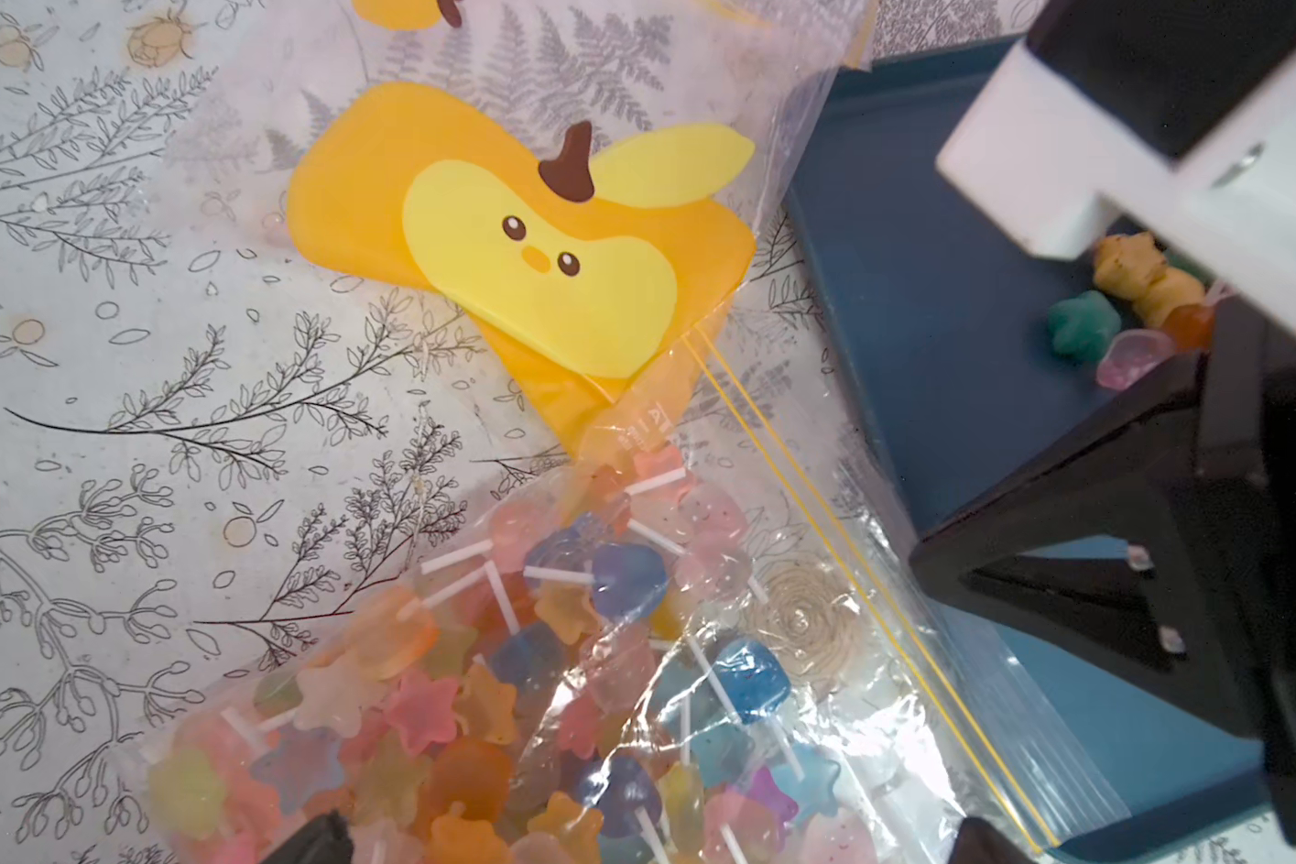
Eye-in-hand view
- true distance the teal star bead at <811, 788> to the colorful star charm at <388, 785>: 116 millimeters
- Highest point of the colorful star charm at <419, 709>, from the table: 22 millimeters
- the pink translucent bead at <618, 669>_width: 21 millimeters
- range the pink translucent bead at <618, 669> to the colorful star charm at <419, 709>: 52 millimeters
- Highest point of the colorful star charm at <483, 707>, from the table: 23 millimeters
